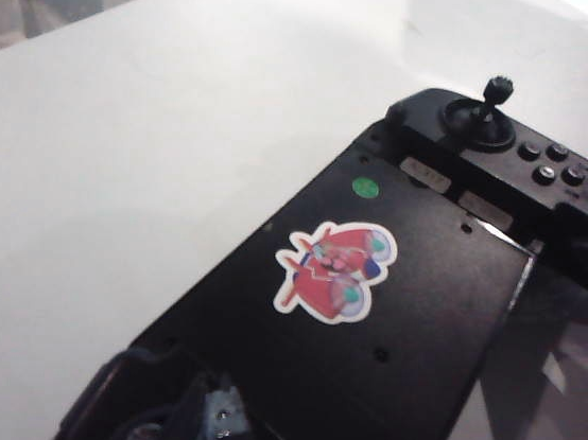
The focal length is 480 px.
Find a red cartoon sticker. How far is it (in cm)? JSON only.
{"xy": [341, 260], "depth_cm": 16.3}
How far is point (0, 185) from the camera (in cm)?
18.1
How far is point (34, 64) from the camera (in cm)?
21.9
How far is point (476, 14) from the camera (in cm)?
33.9
